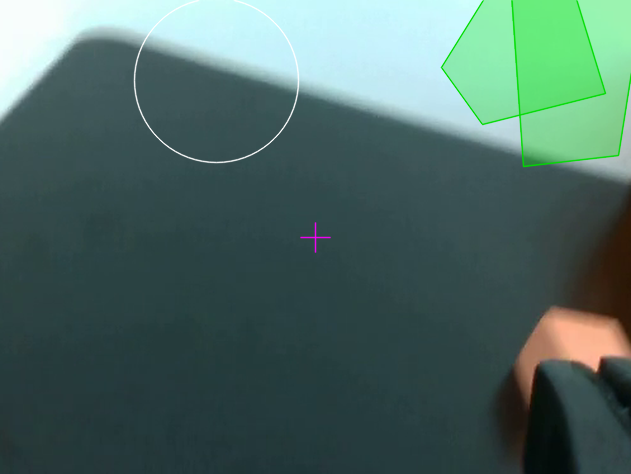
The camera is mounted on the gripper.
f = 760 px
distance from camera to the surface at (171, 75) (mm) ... 574
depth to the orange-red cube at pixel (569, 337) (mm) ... 372
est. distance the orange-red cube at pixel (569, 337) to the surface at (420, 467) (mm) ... 101
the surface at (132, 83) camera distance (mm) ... 548
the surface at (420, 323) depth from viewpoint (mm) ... 409
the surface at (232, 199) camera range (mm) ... 458
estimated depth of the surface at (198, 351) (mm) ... 348
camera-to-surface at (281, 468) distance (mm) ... 308
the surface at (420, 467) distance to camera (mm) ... 329
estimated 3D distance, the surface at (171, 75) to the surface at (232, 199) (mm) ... 163
